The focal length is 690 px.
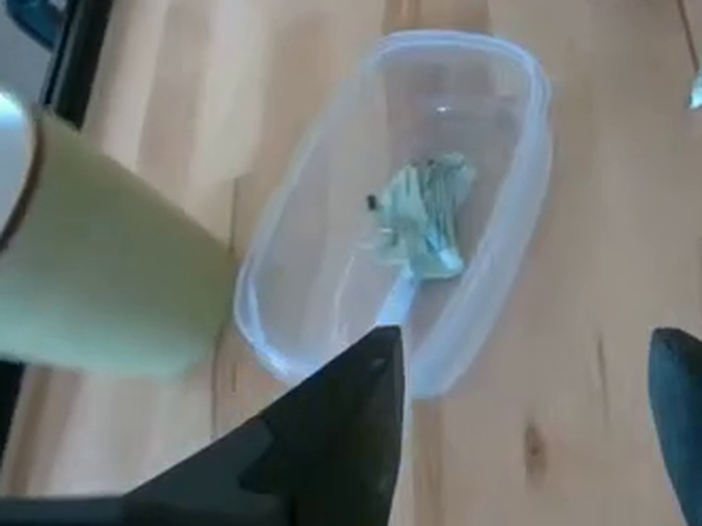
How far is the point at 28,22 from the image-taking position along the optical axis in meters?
0.515

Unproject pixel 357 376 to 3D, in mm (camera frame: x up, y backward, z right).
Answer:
(-14, -87, 1)

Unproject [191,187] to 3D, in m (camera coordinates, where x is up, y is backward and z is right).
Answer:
(0.041, -0.384, -0.083)

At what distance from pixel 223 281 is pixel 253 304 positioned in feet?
0.217

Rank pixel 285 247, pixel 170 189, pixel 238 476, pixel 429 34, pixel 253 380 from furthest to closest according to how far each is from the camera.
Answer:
pixel 170 189 > pixel 253 380 > pixel 285 247 > pixel 429 34 > pixel 238 476

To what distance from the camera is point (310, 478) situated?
6.4cm

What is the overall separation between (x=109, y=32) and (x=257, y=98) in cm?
16.3

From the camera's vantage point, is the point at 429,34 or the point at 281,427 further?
the point at 429,34

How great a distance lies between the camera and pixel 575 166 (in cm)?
26.8

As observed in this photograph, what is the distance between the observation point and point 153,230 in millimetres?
296

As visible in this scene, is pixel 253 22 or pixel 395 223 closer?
pixel 395 223

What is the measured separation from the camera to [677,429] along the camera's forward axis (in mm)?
88

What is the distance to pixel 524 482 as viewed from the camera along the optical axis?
0.235 m

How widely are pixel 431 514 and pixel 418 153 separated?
15.1 centimetres

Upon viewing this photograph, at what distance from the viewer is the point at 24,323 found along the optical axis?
0.868 feet

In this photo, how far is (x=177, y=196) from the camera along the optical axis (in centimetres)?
38.7

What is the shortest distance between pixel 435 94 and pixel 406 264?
0.086 m

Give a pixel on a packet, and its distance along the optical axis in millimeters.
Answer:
(425, 215), 277 millimeters
